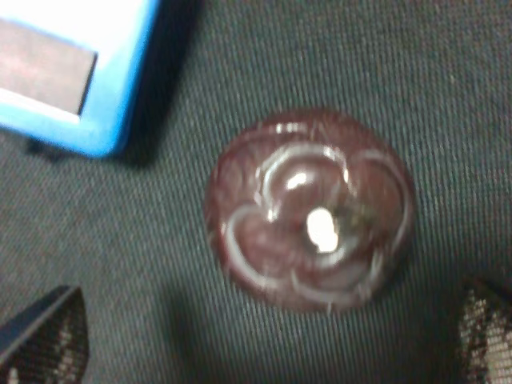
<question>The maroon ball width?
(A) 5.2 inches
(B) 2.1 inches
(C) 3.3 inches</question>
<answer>B</answer>
